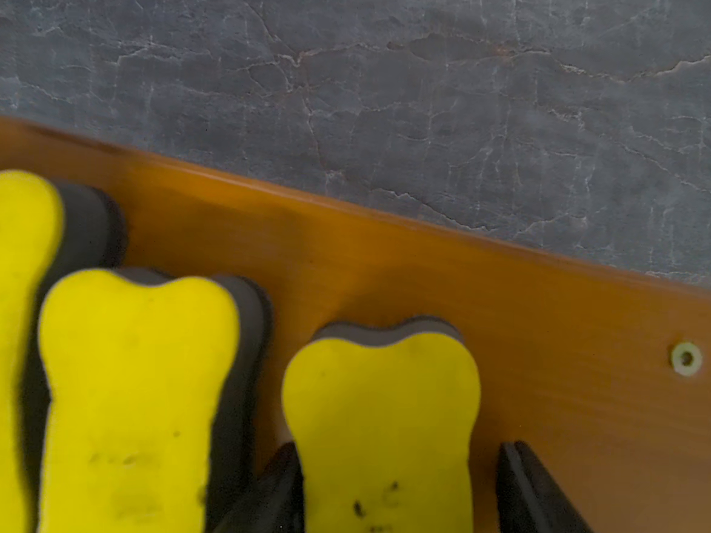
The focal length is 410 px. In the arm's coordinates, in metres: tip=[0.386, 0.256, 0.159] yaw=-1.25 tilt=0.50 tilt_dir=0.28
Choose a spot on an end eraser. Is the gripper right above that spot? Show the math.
End eraser: pixel (386, 450)
Spot straight below the gripper: (402, 470)
Error right in the image ~ -0.003 m
Error up in the image ~ 0.013 m
Image right, in the arm's axes = (cos(yaw), sin(yaw)) = (cos(-1.25), sin(-1.25)) = (0.315, -0.949)
Image up, in the arm's axes = (-sin(yaw), cos(yaw)) = (0.949, 0.315)
Move = error right * image right + error up * image up = -0.003 * (0.315, -0.949) + 0.013 * (0.949, 0.315) = (0.011, 0.007) m
Goal = tip + move = (0.386, 0.256) + (0.011, 0.007) = (0.397, 0.263) m
Length of the move = sqrt(0.011**2 + 0.007**2) = 0.013 m
Lined up (within 0.02 m)? 0.013 < 0.02, so yes
